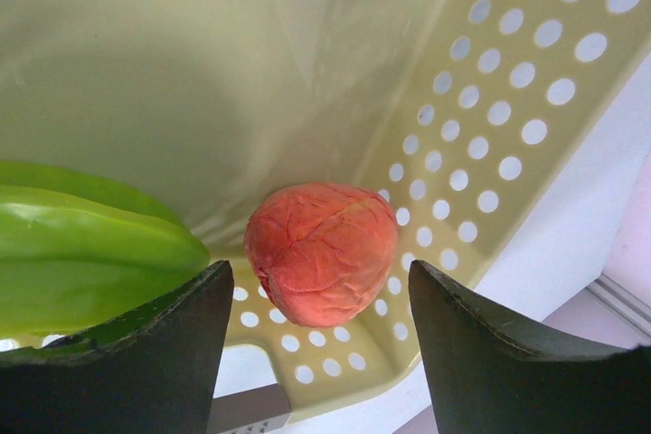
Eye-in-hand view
In this image, the basket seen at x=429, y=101 sits on the gripper's right.
The axial distance from the jaws to the red wrinkled fruit is 1cm.
Ignoring sideways offset, the basket is ahead of the fingertips along the gripper's axis by 7cm.
